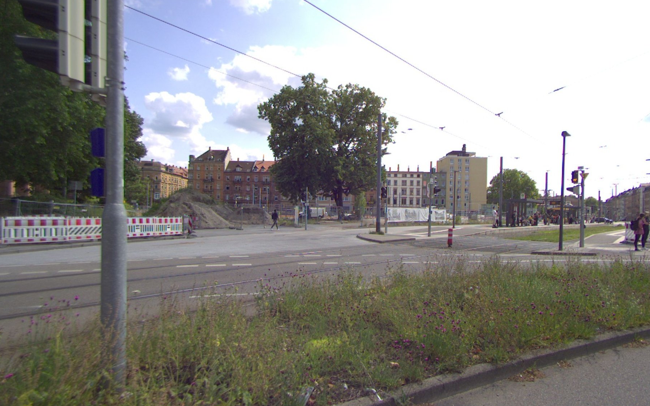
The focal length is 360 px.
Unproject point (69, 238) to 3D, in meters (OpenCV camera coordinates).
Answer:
(-12.07, 1.61, 16.86)

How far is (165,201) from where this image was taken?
40911 millimetres

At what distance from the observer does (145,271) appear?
309 inches

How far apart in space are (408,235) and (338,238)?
4115mm

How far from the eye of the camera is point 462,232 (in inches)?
943

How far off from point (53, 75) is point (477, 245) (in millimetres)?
15689

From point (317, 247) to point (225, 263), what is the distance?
472 centimetres

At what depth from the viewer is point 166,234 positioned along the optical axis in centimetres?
1962

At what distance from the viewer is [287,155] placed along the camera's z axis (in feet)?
165

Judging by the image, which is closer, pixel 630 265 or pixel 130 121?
pixel 630 265

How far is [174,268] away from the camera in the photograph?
27.0 feet

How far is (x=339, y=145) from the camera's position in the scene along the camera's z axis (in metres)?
49.9

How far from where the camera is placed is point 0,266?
8.51 meters

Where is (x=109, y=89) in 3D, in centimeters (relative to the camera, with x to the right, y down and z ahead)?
(-150, -76, 250)

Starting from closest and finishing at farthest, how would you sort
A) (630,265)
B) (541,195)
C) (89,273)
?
1. (630,265)
2. (89,273)
3. (541,195)

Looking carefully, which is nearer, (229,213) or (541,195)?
(229,213)

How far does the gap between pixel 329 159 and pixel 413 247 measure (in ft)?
128

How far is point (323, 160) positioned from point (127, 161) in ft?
81.9

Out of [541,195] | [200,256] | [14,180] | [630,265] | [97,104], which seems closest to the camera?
[97,104]

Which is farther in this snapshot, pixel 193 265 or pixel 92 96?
pixel 193 265

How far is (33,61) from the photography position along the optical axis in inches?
93.2

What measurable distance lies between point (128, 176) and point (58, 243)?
89.8ft

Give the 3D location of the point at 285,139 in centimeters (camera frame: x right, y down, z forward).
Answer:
(-614, -960, 5601)
